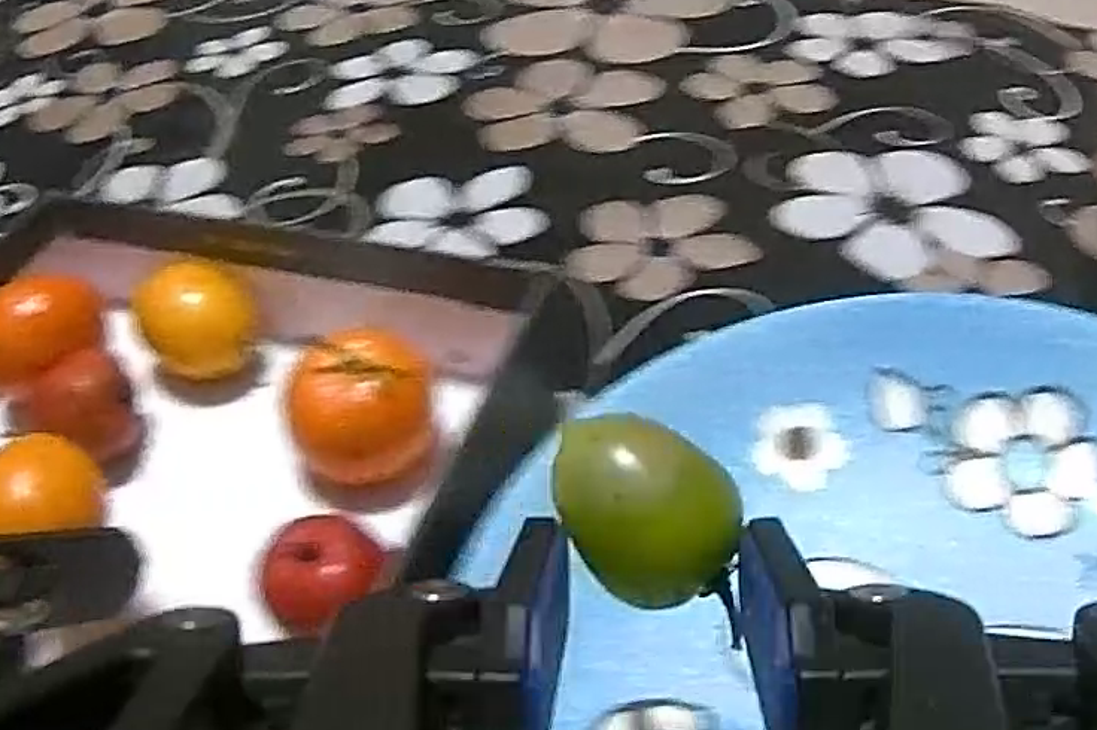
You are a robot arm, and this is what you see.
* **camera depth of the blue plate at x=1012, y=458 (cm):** 25.9
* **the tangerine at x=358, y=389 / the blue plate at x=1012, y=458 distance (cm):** 15.9
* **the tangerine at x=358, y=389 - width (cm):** 3.6
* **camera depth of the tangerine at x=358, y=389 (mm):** 257
